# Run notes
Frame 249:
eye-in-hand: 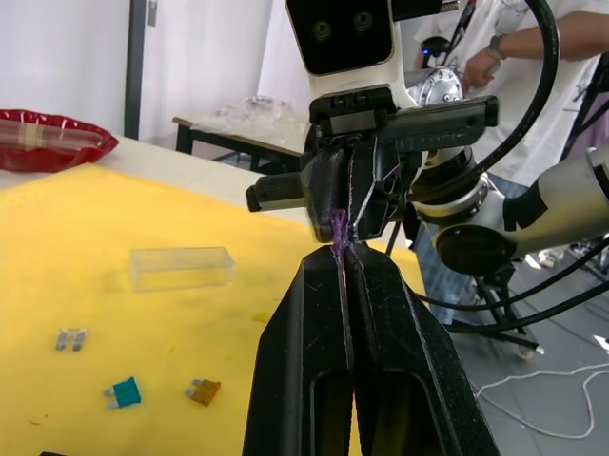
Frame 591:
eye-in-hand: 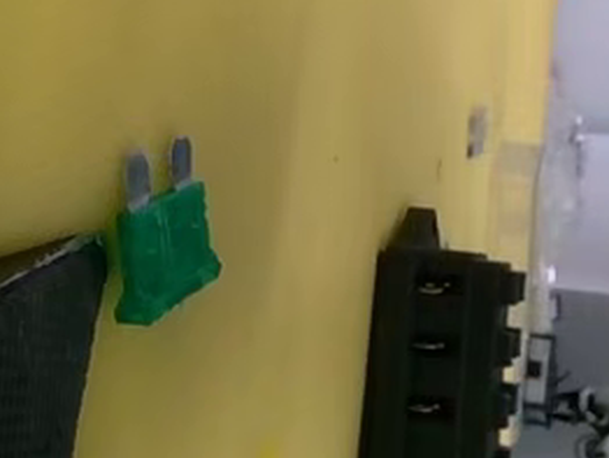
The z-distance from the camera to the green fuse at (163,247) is 114 millimetres.
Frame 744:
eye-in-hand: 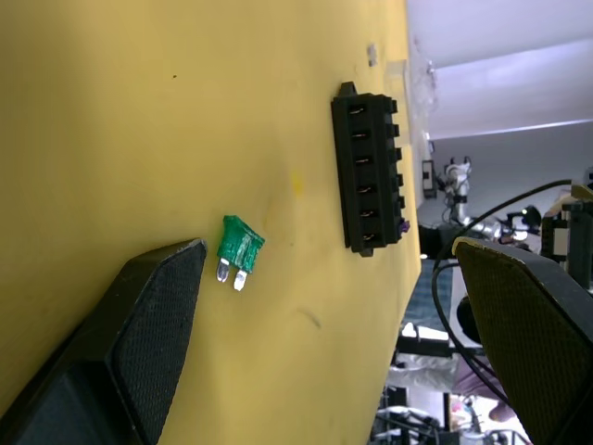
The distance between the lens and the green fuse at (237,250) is 112 millimetres.
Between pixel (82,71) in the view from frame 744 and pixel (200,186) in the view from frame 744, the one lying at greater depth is pixel (200,186) in the view from frame 744.
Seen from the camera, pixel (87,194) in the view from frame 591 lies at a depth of 105 millimetres.
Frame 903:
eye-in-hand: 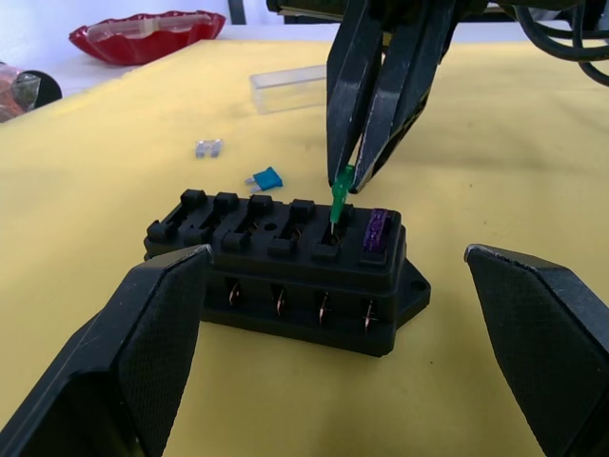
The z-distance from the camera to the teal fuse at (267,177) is 222 millimetres.
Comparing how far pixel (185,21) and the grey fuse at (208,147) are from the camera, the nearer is the grey fuse at (208,147).
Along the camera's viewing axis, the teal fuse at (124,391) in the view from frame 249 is 236 millimetres out.
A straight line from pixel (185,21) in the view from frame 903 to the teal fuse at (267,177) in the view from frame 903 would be 529 millimetres long.
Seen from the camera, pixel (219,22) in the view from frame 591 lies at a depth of 132 millimetres.
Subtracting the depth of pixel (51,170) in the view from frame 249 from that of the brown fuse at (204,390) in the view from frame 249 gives -318 millimetres.
